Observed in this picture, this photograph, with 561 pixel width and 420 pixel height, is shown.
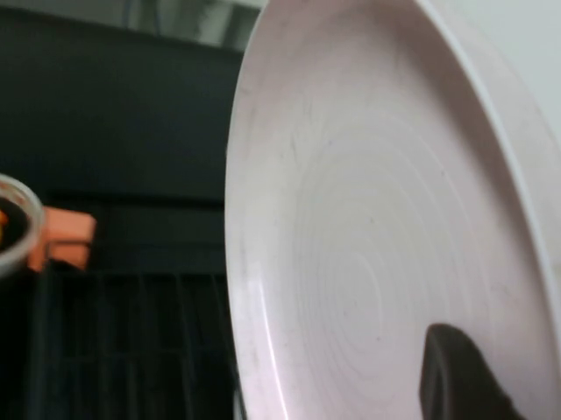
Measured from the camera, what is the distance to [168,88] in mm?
581

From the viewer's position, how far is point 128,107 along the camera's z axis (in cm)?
54.5

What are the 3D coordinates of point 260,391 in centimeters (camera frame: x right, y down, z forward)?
(-0.8, 7.2, 22.6)

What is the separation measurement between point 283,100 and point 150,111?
1.281ft

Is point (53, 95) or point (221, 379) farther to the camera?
point (53, 95)

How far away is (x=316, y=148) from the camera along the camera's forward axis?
0.185 m

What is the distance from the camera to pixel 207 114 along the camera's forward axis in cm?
57.9

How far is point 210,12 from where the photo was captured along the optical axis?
695 mm

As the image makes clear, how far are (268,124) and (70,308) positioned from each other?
26.1cm

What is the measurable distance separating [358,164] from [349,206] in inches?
0.66

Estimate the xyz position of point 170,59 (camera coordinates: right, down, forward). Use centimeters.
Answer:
(-12.4, -18.6, 61.2)

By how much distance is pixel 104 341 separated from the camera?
15.33 inches

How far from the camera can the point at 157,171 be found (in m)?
0.507

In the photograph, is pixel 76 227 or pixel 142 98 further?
pixel 142 98

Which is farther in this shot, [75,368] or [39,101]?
[39,101]

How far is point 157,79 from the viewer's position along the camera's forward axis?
1.918ft

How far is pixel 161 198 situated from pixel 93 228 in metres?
0.070

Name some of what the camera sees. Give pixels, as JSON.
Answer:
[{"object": "plate", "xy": [368, 220]}]
